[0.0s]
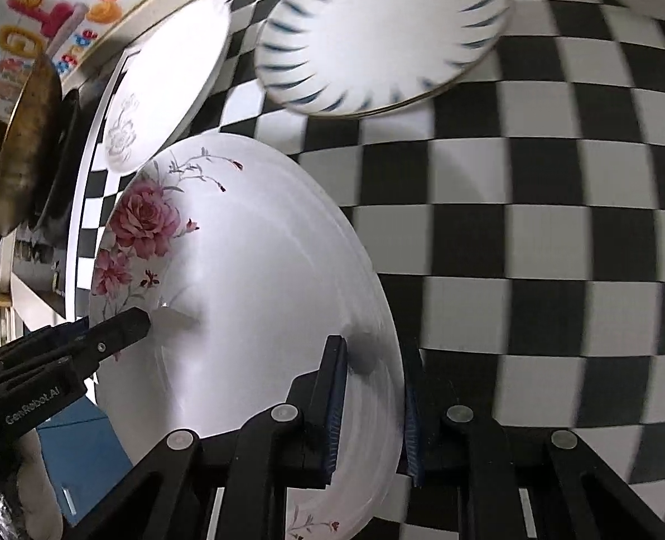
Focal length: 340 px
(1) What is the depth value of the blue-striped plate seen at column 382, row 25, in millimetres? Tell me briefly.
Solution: That's 198 mm.
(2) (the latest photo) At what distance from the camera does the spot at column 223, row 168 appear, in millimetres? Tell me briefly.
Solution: The depth is 136 mm.
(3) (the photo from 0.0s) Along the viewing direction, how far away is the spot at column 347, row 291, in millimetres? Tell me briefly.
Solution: About 121 mm.
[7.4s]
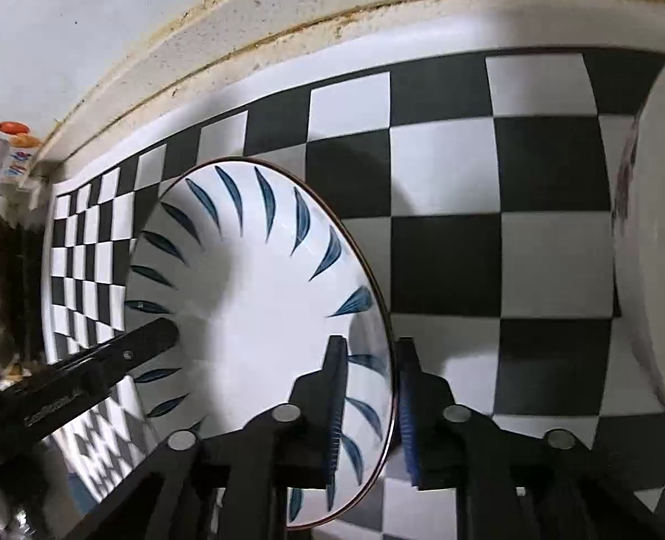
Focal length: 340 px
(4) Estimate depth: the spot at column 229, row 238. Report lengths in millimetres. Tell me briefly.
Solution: Looks like 172 mm.
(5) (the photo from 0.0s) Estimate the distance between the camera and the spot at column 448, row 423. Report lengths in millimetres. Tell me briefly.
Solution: It's roughly 71 mm from the lens.
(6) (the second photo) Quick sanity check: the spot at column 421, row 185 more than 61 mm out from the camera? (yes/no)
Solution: yes
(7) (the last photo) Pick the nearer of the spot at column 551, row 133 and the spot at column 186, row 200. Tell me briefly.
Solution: The closer one is the spot at column 551, row 133.
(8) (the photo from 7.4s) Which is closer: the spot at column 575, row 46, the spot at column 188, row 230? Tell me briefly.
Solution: The spot at column 575, row 46 is nearer.
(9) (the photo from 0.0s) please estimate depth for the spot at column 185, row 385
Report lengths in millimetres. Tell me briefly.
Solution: About 176 mm.
